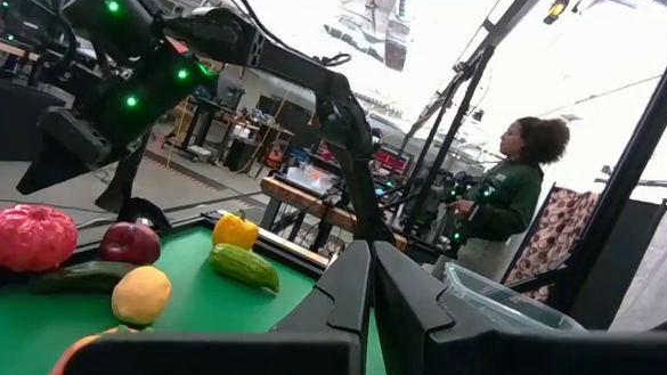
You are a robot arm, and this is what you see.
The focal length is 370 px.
Query: between the point at column 209, row 141 and the person at column 509, row 193 which is further from camera
Result: the point at column 209, row 141
Query: Please give distance of the point at column 377, row 270 from the person at column 509, row 193. Measure in feet.
Result: 7.1 ft
Query: How far from the camera would you say the point at column 15, row 113 is, in feet?
Result: 9.6 ft
Query: Less than 0.6 ft from the camera: is that where the point at column 377, row 270 is? Return a boolean.
Result: true
Query: Quick one: the point at column 623, row 234 nearer the lens than the point at column 584, row 47? Return a boolean.
Result: true
Query: Give me the depth of the point at column 525, row 87. Measure in feet.
Result: 15.3 ft
Query: Please tell me the depth of the point at column 45, row 367 as seen from the camera. Measure in feet.
Result: 1.0 ft
